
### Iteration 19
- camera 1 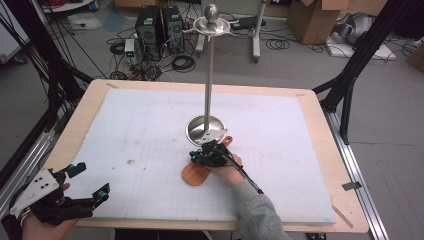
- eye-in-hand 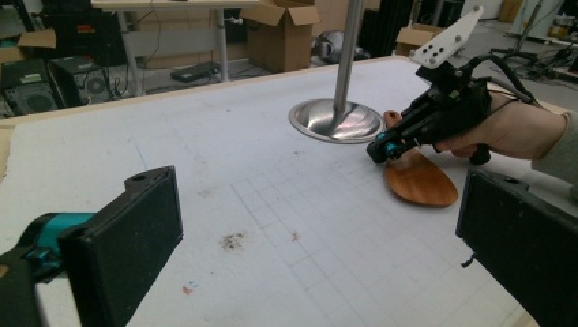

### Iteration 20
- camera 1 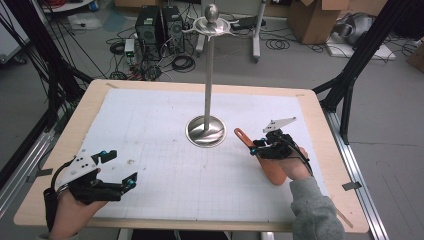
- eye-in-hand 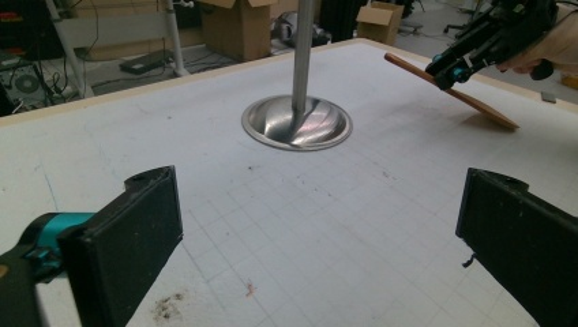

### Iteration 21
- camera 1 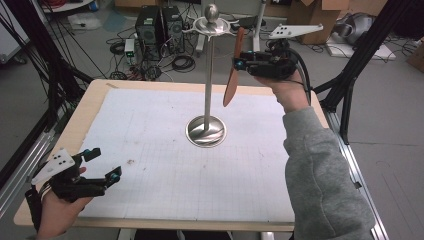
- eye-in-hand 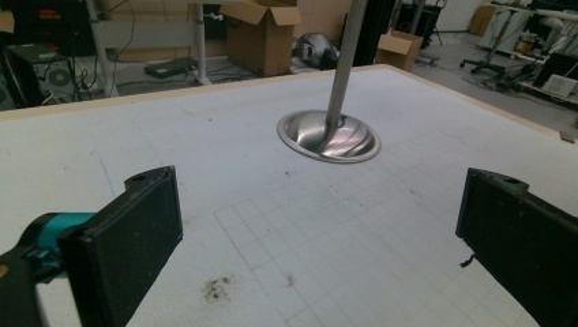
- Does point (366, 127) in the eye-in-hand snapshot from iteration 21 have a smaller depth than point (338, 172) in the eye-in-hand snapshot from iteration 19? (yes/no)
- No
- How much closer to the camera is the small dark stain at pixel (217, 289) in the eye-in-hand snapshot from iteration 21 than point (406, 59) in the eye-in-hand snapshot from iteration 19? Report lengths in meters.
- 0.561 m
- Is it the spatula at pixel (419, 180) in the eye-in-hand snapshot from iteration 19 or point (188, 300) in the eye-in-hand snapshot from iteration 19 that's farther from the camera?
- The spatula at pixel (419, 180) in the eye-in-hand snapshot from iteration 19
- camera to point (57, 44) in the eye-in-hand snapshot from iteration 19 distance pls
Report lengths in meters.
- 2.235 m
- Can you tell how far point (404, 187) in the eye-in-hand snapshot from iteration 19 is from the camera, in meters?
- 0.321 m
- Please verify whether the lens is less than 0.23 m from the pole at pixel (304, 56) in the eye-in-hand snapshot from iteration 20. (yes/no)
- No
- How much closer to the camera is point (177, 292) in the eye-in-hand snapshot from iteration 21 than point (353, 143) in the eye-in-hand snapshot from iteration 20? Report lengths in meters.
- 0.156 m
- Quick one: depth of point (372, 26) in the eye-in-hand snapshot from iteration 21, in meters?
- 2.069 m
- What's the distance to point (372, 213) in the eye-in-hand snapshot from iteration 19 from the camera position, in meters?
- 0.299 m
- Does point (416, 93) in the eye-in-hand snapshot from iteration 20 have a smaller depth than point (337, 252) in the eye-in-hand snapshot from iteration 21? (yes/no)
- No
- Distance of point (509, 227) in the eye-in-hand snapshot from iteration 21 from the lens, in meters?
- 0.074 m
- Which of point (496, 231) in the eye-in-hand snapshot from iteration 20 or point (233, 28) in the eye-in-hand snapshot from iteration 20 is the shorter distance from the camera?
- Point (496, 231) in the eye-in-hand snapshot from iteration 20
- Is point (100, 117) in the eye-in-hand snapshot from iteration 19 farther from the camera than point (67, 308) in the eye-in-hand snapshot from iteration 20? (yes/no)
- Yes
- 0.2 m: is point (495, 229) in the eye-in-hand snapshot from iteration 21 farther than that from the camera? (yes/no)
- No
